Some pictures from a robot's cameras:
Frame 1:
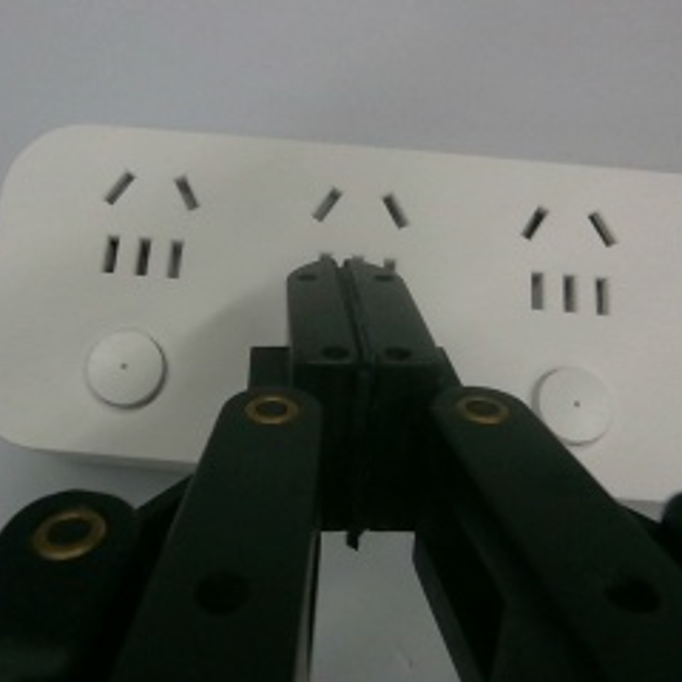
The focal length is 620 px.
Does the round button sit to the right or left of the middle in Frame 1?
left

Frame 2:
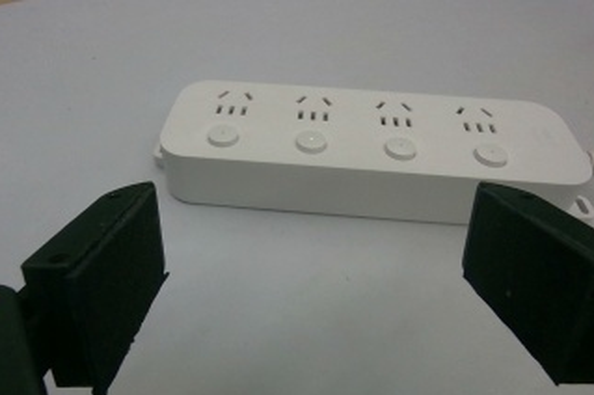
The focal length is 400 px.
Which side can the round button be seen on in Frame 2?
right

